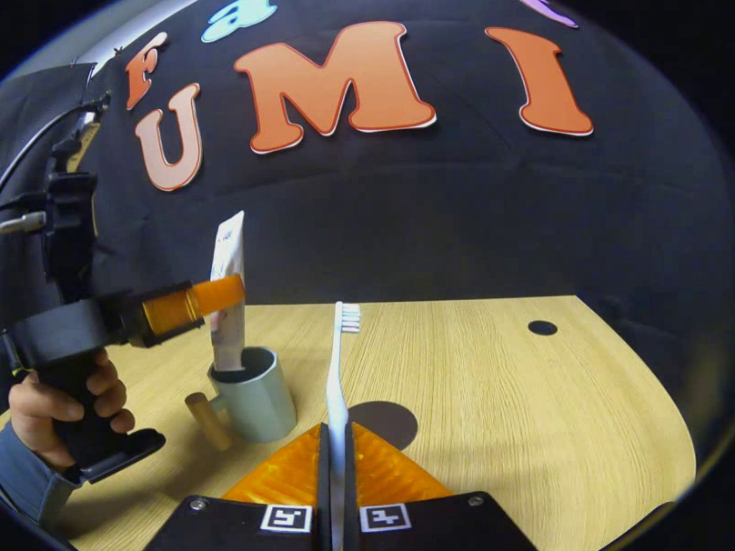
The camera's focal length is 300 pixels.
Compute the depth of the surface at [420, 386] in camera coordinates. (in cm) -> Around 34.1 cm.
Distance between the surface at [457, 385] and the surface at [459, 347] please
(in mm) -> About 97 mm.
